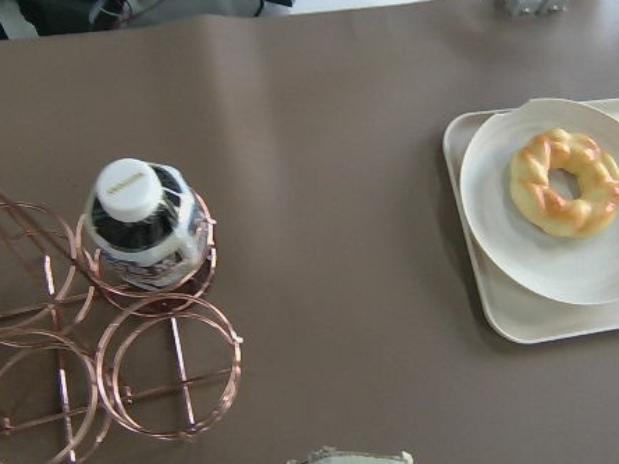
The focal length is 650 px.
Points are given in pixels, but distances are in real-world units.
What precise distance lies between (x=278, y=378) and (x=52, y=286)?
7.72 inches

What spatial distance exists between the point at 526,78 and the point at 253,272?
0.339 metres

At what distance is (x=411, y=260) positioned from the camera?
56.4cm

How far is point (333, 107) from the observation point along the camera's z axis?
23.94 inches

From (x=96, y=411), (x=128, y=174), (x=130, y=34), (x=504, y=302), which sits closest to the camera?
(x=128, y=174)

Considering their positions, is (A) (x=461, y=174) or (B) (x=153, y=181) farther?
(A) (x=461, y=174)

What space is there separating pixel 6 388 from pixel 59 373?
4.0cm

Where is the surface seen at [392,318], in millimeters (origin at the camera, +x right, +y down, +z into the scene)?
(70, 73, 545)

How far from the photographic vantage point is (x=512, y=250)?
572 mm

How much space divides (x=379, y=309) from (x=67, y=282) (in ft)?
0.833

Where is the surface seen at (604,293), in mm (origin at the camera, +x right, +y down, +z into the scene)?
(253, 53, 555)

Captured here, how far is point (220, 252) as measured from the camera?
0.550 meters

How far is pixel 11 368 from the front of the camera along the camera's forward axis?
0.503 m

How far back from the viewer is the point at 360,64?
2.060 ft

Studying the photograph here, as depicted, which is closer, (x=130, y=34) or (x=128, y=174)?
(x=128, y=174)

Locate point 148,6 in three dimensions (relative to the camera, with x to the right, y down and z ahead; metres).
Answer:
(-0.180, -0.252, 0.715)

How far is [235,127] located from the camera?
0.591 m

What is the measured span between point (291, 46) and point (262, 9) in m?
0.163

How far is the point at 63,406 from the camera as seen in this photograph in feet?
1.621

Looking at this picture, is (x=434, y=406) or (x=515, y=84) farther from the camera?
(x=515, y=84)

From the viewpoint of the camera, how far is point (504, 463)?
515 mm

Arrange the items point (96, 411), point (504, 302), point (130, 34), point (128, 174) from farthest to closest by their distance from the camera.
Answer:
point (130, 34)
point (504, 302)
point (96, 411)
point (128, 174)

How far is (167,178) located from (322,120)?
264 millimetres
